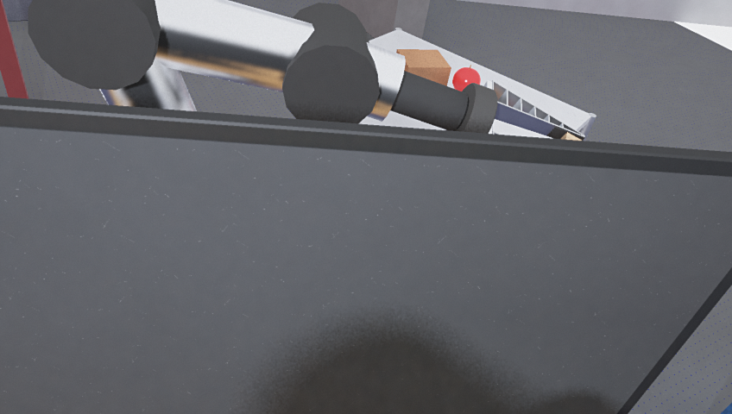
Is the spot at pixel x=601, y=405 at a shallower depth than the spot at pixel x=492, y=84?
yes
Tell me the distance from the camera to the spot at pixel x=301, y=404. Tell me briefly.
Around 36.4 cm.
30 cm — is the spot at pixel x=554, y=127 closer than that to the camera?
no
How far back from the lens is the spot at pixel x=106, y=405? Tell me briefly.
Its depth is about 34.8 cm.
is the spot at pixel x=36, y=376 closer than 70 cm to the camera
yes
